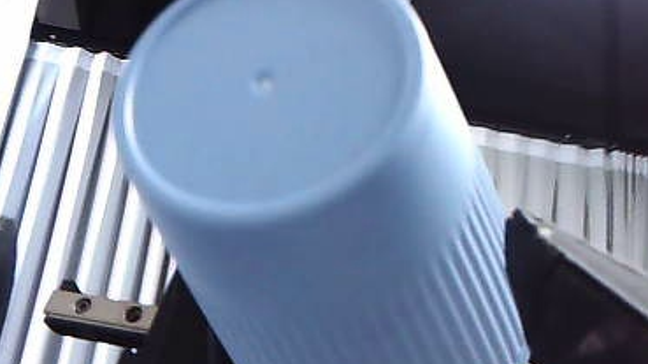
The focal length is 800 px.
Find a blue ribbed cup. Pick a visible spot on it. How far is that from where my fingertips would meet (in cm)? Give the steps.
Where the fingertips would meet: at (261, 239), depth ~ 13.3 cm
Blue ribbed cup: at (306, 166), depth ~ 13.2 cm
Ahead = object depth - fingertip depth = 13.2 - 13.3 = -0.1 cm
Right of the fingertips ~ 0.7 cm
Down from the fingertips ~ -1.2 cm
Total distance = sqrt(ahead**2 + right**2 + down**2) = sqrt((-0.1)**2 + 0.7**2 + (-1.2)**2) = 1.4 cm
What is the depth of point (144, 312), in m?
0.323
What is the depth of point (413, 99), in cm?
13.3
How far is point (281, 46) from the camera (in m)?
0.149
